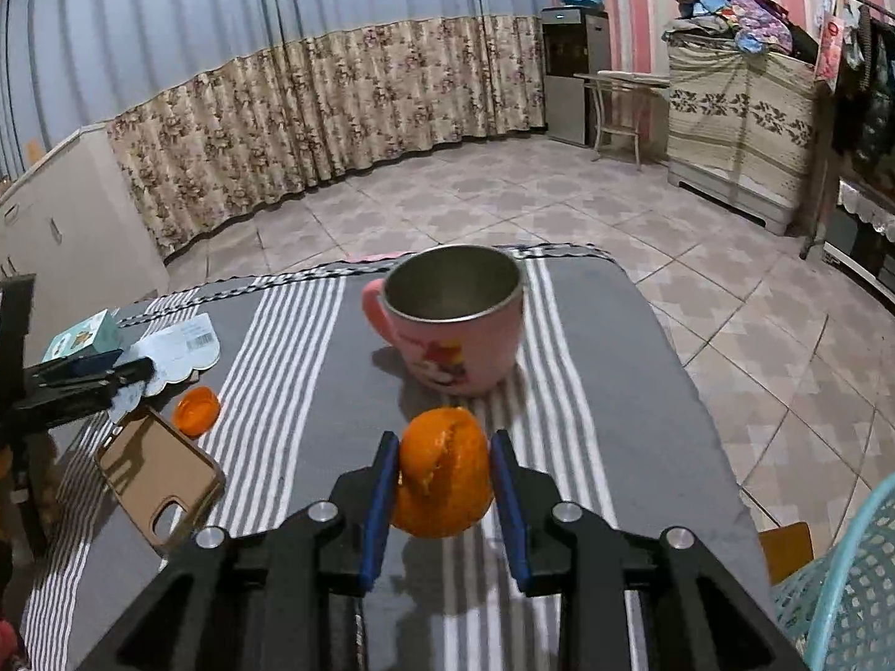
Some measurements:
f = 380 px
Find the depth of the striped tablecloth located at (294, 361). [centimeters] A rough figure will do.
Maybe 27 cm.
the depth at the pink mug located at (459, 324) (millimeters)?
178 mm from the camera.
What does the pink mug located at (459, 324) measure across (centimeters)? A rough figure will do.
Close to 8 cm.
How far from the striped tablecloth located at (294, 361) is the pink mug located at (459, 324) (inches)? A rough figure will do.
I'd say 6 in.
